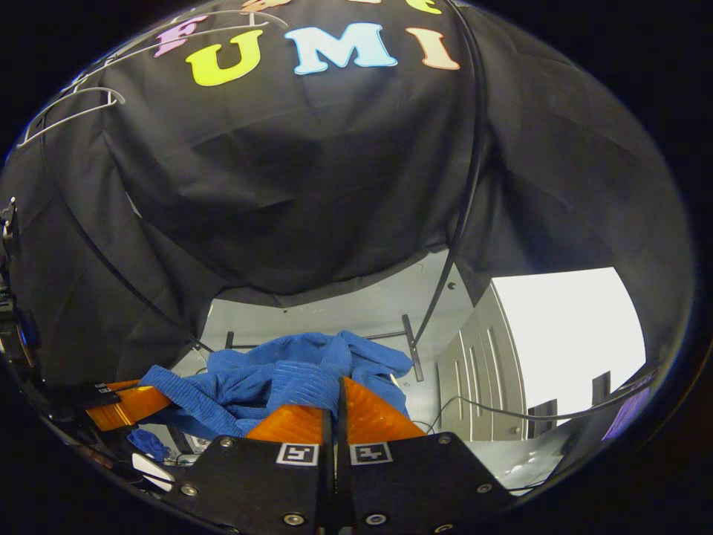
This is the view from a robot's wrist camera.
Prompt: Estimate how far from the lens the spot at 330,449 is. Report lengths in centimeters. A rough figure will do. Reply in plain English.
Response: The range from the camera to the spot at 330,449 is 7 centimeters.

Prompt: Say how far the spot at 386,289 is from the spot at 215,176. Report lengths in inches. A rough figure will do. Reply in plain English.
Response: The spot at 386,289 and the spot at 215,176 sit about 38 inches from each other.

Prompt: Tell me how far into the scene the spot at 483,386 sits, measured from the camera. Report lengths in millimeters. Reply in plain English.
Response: From the lens, the spot at 483,386 is about 406 millimeters away.

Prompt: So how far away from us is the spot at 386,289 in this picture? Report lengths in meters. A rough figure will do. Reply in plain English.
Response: The spot at 386,289 appears at a camera distance of 1.20 meters.

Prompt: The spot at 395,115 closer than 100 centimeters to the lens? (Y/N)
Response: Y

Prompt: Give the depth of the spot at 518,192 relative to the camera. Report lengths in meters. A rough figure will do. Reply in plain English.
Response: Seen from the camera, the spot at 518,192 lies at a depth of 0.75 meters.

